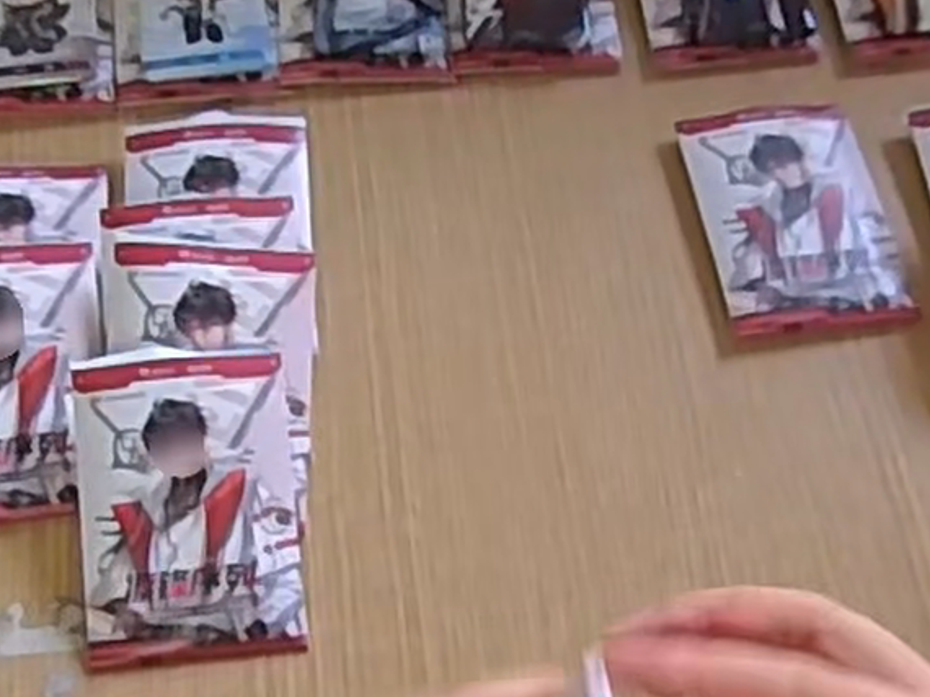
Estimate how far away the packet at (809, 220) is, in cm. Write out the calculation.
Edges: (762, 106), (828, 328)
Physical size ≈ 9.1 cm
Size in the image = √((828 - 762)² + (328 - 106)²) = 232 px
Focal length ≈ 1240 px
Depth = focal length · physical size / size in the image = 1240 · 9.1 / 232 = 48.6 cm
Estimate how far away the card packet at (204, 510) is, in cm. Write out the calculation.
Edges: (188, 352), (188, 661)
Physical size ≈ 10.5 cm
Size in the image = 661 - 352 = 309 px
Depth = focal length · physical size / size in the image = 1240 · 10.5 / 309 = 42.1 cm
